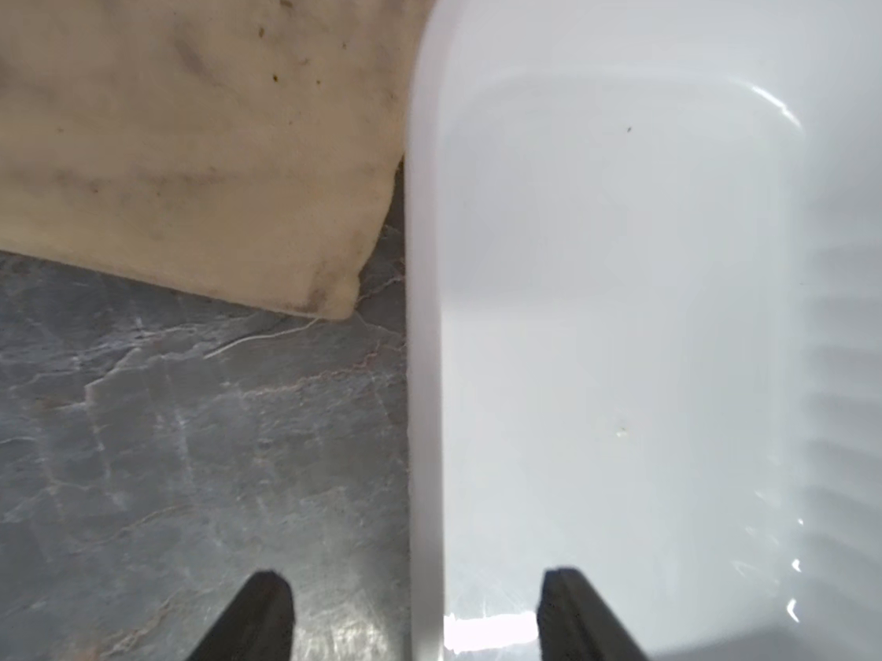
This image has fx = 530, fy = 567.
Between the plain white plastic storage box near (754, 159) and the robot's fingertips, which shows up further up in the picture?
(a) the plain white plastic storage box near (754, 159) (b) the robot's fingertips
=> a
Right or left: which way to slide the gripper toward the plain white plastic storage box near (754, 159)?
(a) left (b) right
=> b
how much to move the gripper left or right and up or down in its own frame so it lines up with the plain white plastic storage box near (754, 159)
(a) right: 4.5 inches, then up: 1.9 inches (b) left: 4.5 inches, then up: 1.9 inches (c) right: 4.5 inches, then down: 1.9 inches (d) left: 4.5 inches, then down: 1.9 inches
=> a
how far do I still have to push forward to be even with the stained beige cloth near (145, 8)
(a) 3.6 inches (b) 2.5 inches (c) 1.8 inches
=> a
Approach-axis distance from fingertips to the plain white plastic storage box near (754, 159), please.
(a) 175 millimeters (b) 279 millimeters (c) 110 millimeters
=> c
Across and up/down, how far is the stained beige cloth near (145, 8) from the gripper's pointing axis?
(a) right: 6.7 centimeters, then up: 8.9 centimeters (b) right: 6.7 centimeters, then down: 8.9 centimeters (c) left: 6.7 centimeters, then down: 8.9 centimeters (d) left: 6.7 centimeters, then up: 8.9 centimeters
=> d
